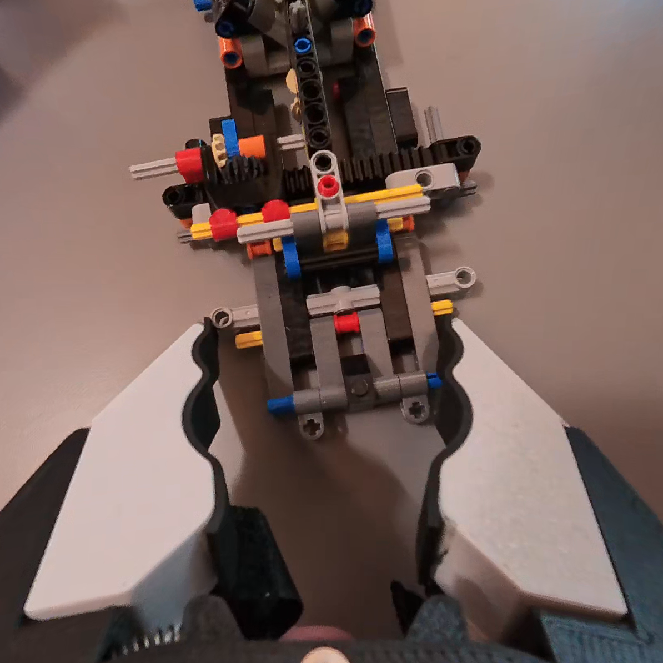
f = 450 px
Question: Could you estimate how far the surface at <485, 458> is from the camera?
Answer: About 8.1 cm

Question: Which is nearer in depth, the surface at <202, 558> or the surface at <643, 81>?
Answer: The surface at <202, 558>

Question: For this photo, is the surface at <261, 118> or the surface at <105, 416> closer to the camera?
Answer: The surface at <105, 416>

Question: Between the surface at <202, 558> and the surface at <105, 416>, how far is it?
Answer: About 4.0 cm

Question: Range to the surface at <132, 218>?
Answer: About 16.7 cm

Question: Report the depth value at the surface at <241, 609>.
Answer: About 7.9 cm

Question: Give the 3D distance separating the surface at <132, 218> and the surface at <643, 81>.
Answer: About 19.8 cm

